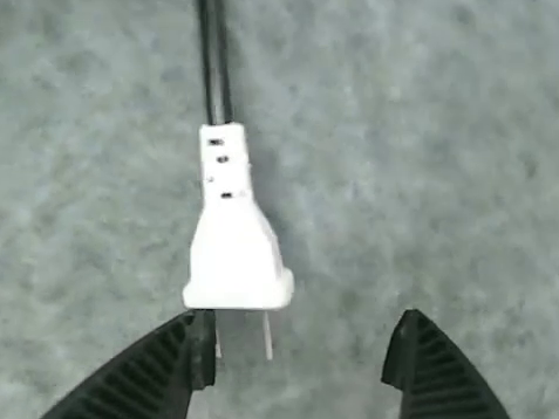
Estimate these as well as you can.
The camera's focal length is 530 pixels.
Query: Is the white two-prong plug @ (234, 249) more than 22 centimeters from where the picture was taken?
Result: no
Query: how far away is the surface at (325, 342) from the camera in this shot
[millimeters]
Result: about 137 millimeters
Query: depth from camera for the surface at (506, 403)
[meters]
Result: about 0.155 meters
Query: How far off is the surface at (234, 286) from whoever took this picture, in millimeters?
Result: about 108 millimeters
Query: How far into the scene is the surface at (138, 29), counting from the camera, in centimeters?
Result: about 11.1 centimeters
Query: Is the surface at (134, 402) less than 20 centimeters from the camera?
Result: yes
